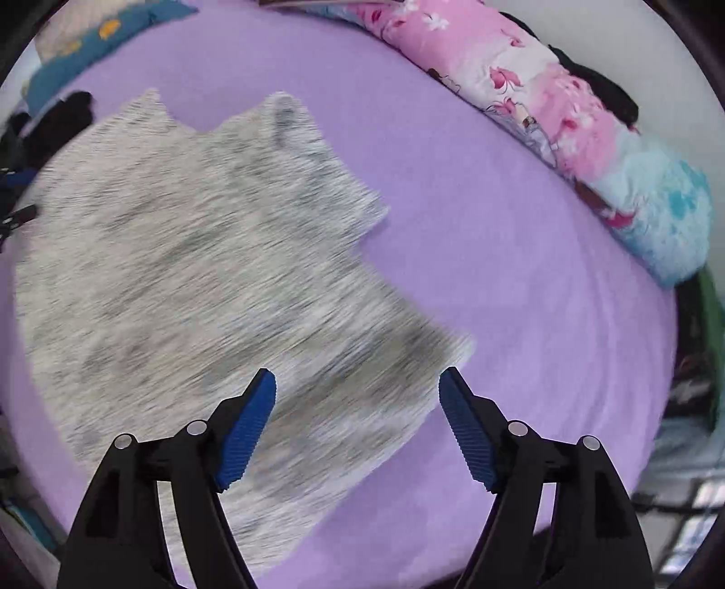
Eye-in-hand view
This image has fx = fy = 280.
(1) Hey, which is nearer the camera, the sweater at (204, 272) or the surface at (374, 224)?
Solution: The sweater at (204, 272)
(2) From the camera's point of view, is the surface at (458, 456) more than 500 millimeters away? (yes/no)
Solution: No
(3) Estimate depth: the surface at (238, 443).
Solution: 7.4 centimeters
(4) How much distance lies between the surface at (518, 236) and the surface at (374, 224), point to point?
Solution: 20.0 centimeters
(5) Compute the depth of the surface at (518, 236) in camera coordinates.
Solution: 31.9 centimeters
